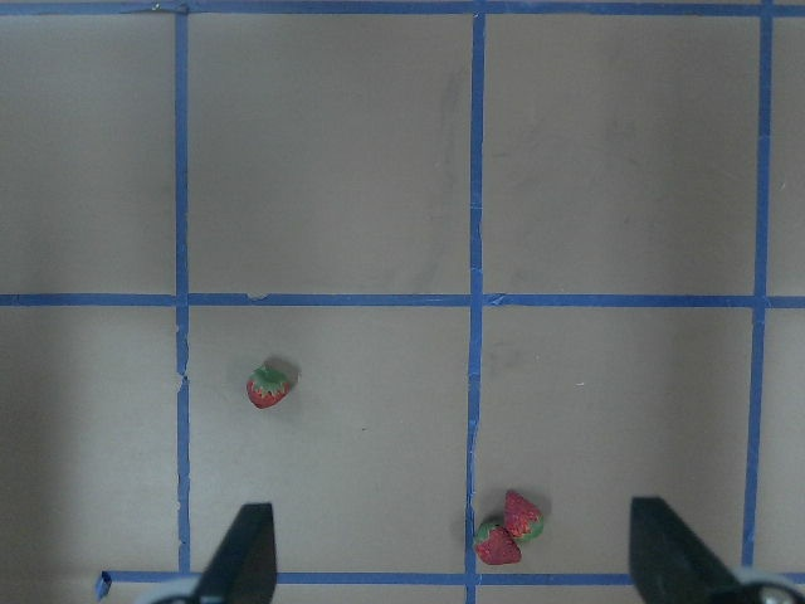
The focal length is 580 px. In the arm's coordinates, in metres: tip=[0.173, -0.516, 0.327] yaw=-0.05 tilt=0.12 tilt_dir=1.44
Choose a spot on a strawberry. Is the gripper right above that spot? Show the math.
Strawberry: pixel (496, 548)
Going straight down, the gripper lands at: (420, 378)
Gap right in the picture ≈ 0.058 m
Gap up in the picture ≈ -0.135 m
Picture right, in the arm's axes = (cos(yaw), sin(yaw)) = (cos(-0.05), sin(-0.05)) = (0.999, -0.050)
Picture up, in the arm's axes = (-sin(yaw), cos(yaw)) = (0.050, 0.999)
Move = gap right · picture right + gap up · picture up = 0.058 · (0.999, -0.050) + (-0.135) · (0.050, 0.999) = (0.051, -0.138) m
New position = tip + move = (0.173, -0.516) + (0.051, -0.138) = (0.224, -0.654) m
Length of the move = √(0.051² + (-0.138)²) = 0.147 m
Lined up (within 0.02 m)? 0.147 ≥ 0.02, so no
